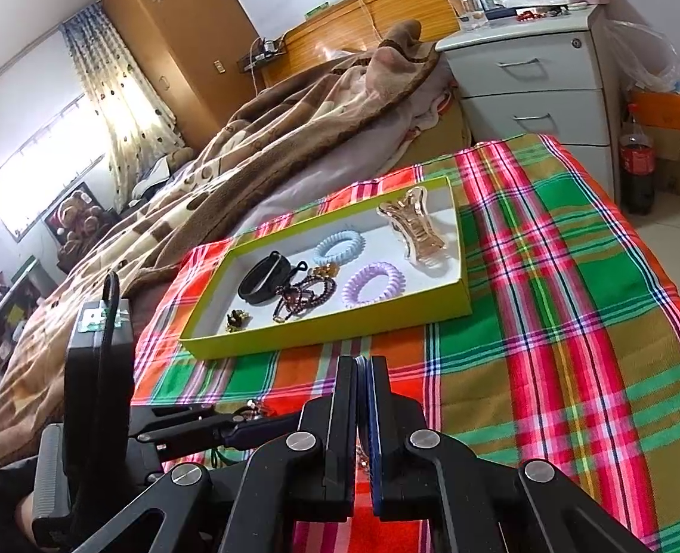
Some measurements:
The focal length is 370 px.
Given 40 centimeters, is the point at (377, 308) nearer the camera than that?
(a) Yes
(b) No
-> (a)
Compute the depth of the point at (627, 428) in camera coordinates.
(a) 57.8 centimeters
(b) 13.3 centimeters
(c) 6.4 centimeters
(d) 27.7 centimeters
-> (b)
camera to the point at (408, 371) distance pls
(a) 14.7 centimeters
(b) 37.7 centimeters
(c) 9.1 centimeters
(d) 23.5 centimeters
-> (d)
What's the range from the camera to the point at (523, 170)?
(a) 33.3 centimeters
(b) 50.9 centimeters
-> (a)
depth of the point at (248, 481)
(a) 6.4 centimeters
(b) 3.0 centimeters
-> (a)
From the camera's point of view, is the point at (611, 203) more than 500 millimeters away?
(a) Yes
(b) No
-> (b)
